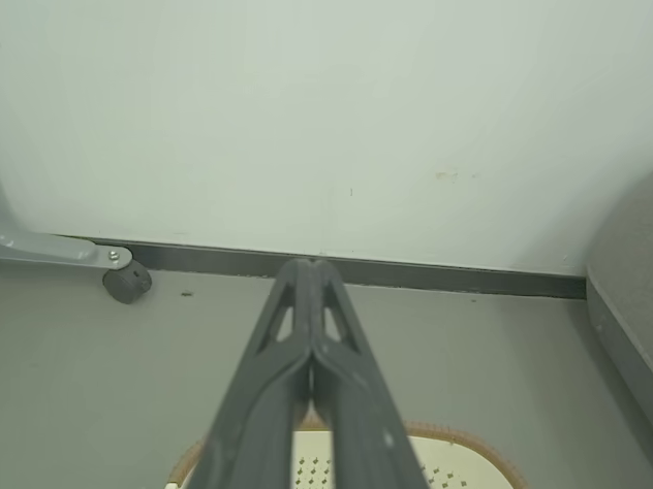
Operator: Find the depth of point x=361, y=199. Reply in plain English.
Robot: It's 75 cm away.
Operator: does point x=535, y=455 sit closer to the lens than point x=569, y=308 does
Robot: Yes.
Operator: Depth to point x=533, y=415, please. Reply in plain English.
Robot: Looks like 69 cm.
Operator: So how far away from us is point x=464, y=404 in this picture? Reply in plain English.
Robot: Somewhere near 68 cm.
